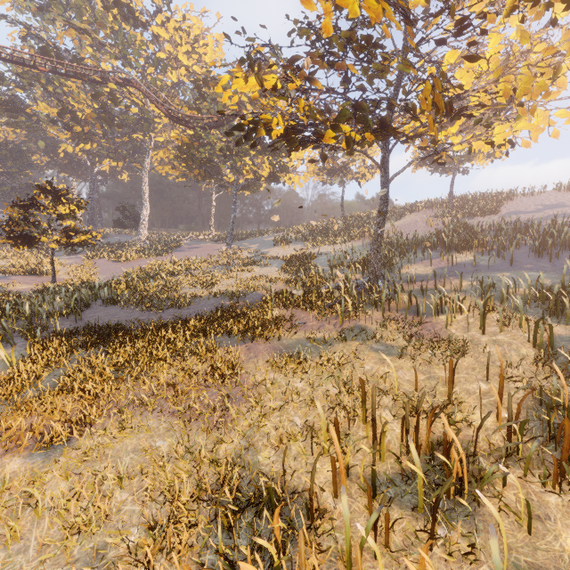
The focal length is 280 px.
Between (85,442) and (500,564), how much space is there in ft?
23.3

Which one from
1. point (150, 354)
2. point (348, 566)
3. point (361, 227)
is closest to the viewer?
point (348, 566)

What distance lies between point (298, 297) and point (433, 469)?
9.26m

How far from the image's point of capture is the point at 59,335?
10891mm

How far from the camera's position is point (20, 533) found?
446 centimetres

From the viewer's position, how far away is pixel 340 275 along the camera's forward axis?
36.3ft

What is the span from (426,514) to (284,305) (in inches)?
363

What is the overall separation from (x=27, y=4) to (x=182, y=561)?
2472 inches

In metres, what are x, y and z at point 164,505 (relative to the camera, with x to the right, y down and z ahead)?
(-1.93, 3.52, 4.55)

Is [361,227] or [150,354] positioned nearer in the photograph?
[150,354]

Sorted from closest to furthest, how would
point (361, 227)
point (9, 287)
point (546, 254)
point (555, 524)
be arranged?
point (555, 524) → point (546, 254) → point (9, 287) → point (361, 227)

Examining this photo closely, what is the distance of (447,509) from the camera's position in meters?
3.74

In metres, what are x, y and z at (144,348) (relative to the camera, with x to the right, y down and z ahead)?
(-4.49, 2.04, 9.12)

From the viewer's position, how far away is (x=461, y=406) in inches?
219

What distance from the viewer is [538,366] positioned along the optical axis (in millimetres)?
6711

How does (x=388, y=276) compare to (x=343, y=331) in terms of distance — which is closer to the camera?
(x=343, y=331)

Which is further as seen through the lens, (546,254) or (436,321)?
(546,254)

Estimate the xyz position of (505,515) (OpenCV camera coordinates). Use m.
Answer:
(2.97, 3.10, 3.84)

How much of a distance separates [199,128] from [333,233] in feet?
55.8

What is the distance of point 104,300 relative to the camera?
52.9 ft

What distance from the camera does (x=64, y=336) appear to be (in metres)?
10.7

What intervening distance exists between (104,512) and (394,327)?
28.6 feet

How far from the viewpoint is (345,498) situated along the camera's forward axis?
132 inches
